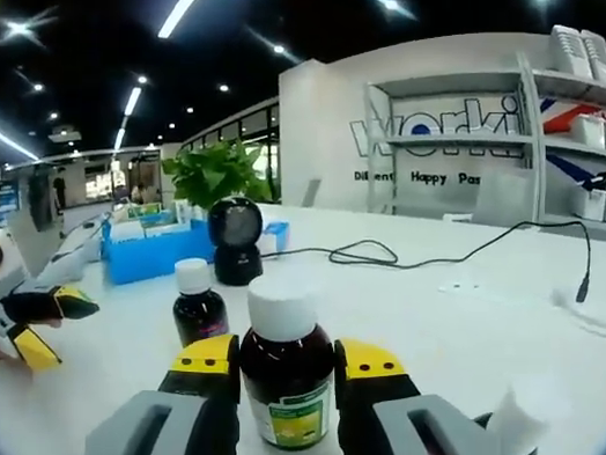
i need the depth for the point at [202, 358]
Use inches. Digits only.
3.1
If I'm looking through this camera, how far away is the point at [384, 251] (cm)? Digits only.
50.9
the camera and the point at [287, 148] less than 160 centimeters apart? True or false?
False
